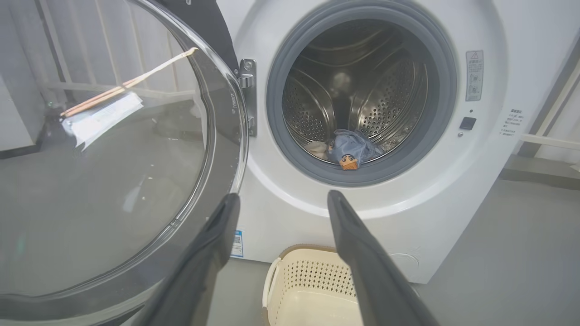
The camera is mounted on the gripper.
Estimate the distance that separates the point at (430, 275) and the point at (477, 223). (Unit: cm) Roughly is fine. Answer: 42 centimeters
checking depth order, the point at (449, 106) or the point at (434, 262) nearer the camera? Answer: the point at (449, 106)
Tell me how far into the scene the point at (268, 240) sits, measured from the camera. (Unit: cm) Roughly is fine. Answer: 56 centimeters
